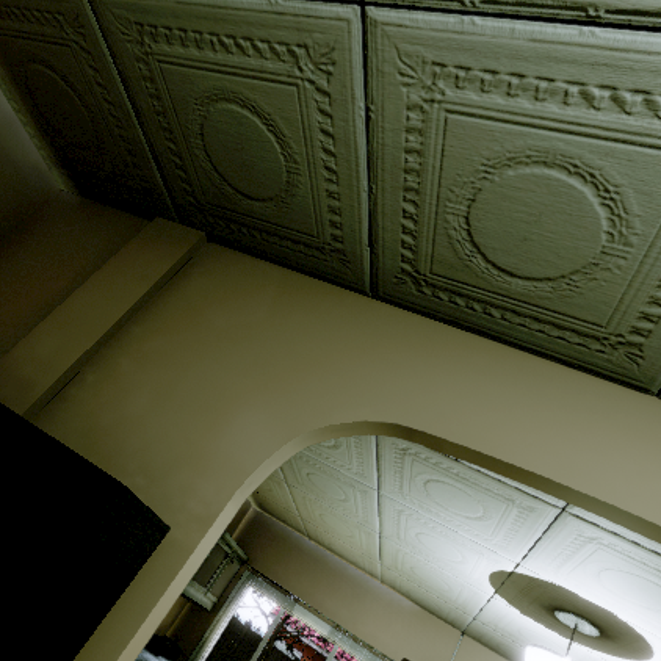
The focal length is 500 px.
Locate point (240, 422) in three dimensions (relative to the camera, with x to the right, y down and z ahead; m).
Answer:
(-0.32, 0.32, 1.70)

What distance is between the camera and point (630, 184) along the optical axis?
1223 millimetres

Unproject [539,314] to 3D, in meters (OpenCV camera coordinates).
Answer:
(0.65, -0.04, 1.63)

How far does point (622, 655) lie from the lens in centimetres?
335

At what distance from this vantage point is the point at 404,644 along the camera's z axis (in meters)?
5.33

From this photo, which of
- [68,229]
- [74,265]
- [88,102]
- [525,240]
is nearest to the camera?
[525,240]

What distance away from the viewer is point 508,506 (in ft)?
8.75

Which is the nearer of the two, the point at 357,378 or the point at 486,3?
the point at 486,3

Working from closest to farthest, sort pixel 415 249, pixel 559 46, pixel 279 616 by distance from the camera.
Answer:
pixel 559 46
pixel 415 249
pixel 279 616

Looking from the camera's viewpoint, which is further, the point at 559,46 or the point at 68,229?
the point at 68,229

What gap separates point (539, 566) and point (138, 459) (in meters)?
2.56

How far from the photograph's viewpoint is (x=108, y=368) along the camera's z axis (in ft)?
6.25

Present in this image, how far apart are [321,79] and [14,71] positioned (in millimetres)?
1565

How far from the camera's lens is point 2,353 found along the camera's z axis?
201cm

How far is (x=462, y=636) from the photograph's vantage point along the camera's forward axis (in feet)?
17.5

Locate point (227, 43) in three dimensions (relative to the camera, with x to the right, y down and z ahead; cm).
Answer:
(-30, -83, 152)

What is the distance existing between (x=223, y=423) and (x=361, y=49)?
1.18 meters

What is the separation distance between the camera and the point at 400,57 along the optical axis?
1290 millimetres

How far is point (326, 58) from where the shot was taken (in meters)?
1.39

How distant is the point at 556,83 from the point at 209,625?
20.6 ft

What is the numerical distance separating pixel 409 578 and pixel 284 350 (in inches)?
156

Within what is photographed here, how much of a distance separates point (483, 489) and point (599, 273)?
161cm

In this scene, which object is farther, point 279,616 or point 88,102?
point 279,616
